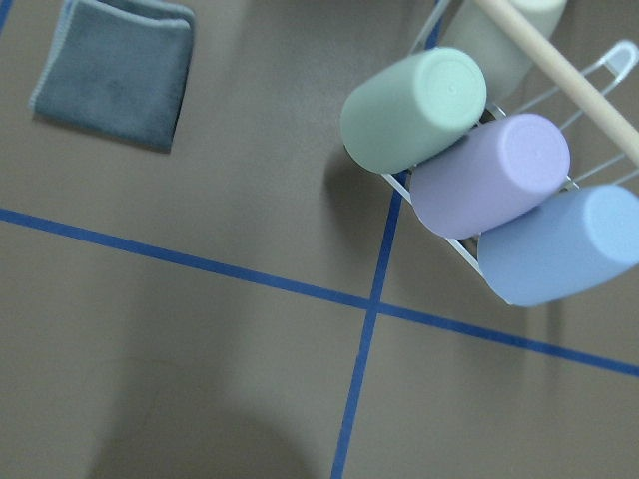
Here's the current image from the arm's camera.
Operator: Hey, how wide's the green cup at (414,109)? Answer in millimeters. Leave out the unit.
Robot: 68
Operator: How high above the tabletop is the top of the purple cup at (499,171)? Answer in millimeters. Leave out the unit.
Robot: 153
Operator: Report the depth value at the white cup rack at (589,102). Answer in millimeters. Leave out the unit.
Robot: 307
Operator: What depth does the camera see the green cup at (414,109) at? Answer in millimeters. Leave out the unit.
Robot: 291
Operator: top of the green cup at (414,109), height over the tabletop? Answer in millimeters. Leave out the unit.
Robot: 158
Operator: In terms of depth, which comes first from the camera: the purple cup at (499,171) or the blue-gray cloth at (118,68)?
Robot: purple cup
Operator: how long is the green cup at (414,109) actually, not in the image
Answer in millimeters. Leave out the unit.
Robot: 117
